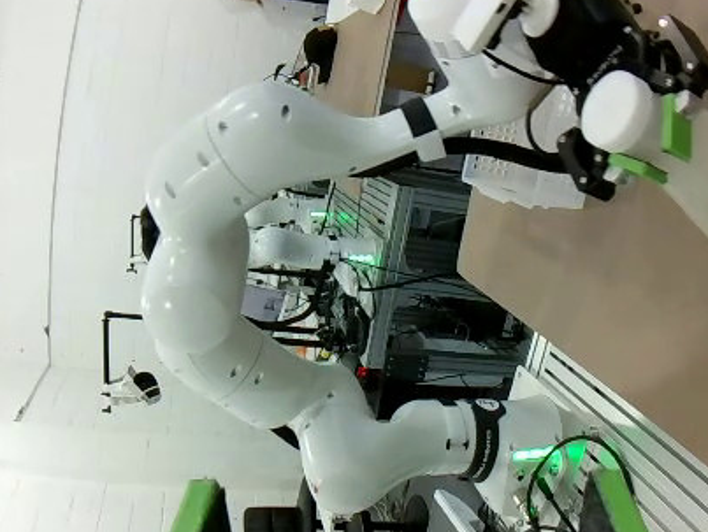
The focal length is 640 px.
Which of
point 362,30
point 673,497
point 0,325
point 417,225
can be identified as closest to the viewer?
point 673,497

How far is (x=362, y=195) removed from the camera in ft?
7.34

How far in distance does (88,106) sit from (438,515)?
418.1cm

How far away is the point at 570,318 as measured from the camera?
712 millimetres

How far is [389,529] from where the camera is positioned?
3.22m

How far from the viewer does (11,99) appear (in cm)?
414.5

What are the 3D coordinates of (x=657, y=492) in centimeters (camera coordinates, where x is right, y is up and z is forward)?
(37.4, -27.4, 68.4)

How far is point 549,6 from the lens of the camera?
1.403ft

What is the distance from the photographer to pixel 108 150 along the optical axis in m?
4.46

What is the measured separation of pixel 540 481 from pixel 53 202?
444.2 centimetres

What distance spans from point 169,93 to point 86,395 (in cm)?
230.7

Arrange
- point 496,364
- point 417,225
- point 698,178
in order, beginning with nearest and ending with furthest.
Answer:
1. point 698,178
2. point 496,364
3. point 417,225

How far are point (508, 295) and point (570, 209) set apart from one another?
0.17 m

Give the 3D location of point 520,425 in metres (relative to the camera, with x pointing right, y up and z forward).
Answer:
(0.244, -0.232, 0.885)

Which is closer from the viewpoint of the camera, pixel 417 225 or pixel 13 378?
pixel 417 225

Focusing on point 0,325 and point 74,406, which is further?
point 0,325

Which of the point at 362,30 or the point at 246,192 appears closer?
the point at 246,192

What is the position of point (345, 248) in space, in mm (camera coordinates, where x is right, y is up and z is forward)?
(-28, 56, 1987)

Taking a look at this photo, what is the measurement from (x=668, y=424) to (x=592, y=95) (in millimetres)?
318

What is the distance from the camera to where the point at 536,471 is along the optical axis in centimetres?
86.7

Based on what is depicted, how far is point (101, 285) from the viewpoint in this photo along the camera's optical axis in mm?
4685

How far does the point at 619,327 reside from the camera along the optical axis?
2.045 ft

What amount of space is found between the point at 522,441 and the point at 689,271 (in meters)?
0.43
